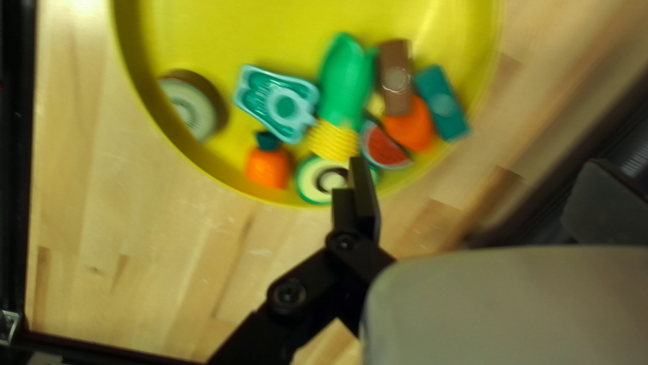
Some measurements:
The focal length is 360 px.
Operator: What's the depth of the watermelon wedge at (384, 147) in this frame, in cm? Tell me briefly.
Robot: 27.7 cm, roughly.
Operator: Tell me the distance between the camera and the brown block at (395, 77). I need it in cm. Answer in a sentence.
Robot: That's 24.3 cm.
Operator: I want to know how far the toy carrot at (268, 168) is from the camera. I need it in cm. Tell me briefly.
Robot: Maybe 26.8 cm.
Operator: How wide is the toy carrot at (268, 168) from the gripper's point of view, in cm? Tell me briefly.
Robot: Somewhere near 3.2 cm.
Operator: How far is the toy corn at (345, 81) from me, looking through this camera, in cm? Tell me briefly.
Robot: About 24.0 cm.
Operator: I want to know how far the teal block at (442, 104) is from the watermelon wedge at (384, 147). I need it in cm. Tell me briefly.
Robot: Straight line: 5.2 cm.
